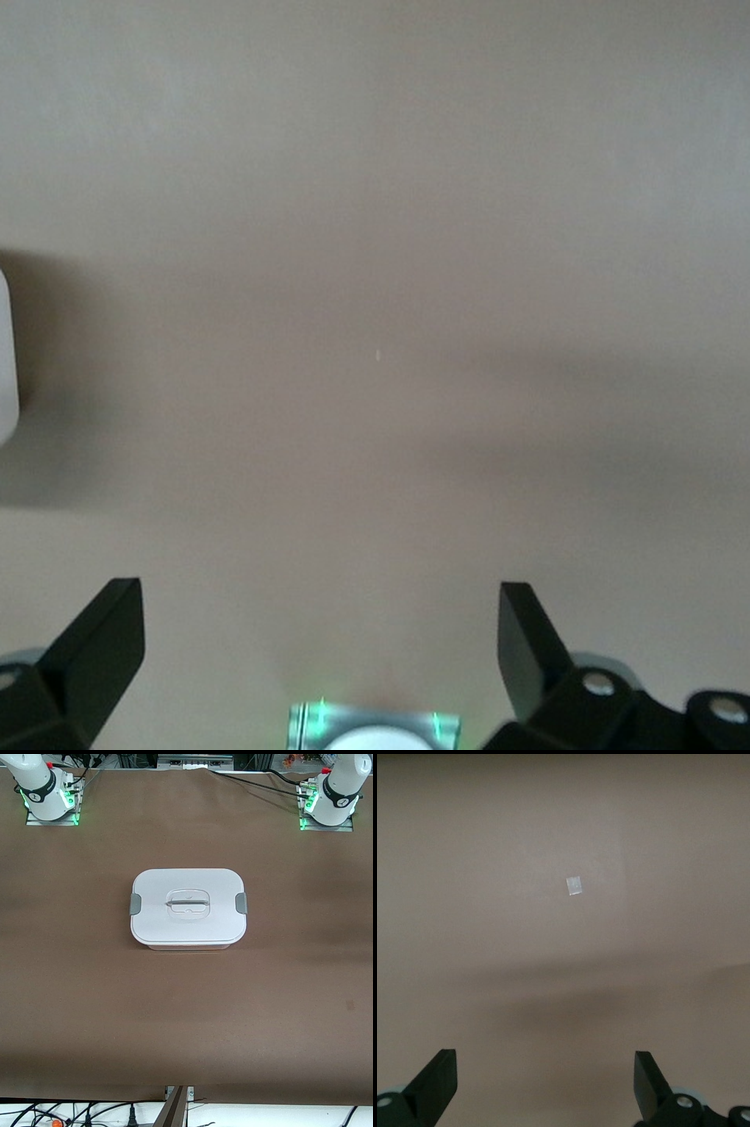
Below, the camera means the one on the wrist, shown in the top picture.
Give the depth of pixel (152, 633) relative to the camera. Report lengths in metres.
The camera is 0.646 metres from pixel (152, 633).
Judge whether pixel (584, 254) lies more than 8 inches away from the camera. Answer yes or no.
yes
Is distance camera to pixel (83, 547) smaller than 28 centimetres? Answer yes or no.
no
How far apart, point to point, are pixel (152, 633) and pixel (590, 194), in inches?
About 24.5 inches apart.
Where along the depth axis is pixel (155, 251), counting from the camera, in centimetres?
Maybe 52.9 centimetres.
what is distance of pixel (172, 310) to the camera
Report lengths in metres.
Roughly 0.544 metres from the viewpoint.
